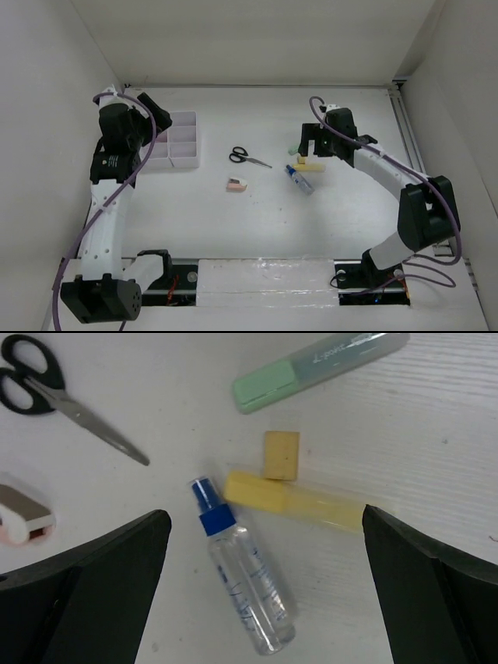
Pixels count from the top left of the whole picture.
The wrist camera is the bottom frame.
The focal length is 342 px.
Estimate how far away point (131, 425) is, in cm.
26.6
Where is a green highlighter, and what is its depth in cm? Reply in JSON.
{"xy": [318, 359], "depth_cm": 21.5}
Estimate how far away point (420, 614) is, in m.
0.09
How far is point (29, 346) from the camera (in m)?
0.28
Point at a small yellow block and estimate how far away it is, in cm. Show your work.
Position in the image: (281, 455)
Endpoints: (280, 479), (282, 431)
Apparent span = √((282 − 280)² + (479 − 431)²) = 48 px
True span ≈ 3.3 cm
Depth = focal length × true span ÷ apparent span = 342 × 3.3 ÷ 48 = 23.5 cm
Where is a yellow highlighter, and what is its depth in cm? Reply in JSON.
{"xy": [293, 503], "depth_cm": 22.8}
